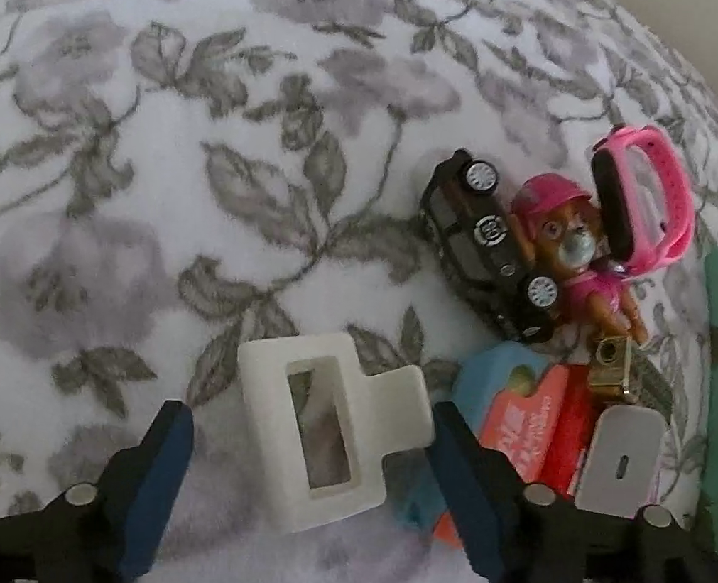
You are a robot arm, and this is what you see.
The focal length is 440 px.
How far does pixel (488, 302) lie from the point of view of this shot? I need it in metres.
It's roughly 0.150 m from the lens.

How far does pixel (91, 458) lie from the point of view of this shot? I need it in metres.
It's roughly 0.112 m from the lens.

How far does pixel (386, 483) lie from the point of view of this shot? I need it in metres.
It's roughly 0.135 m from the lens.

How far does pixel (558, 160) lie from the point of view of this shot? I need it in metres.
It's roughly 0.206 m from the lens.

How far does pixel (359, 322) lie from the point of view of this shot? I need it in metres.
It's roughly 0.150 m from the lens.

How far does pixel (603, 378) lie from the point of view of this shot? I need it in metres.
It's roughly 0.129 m from the lens.

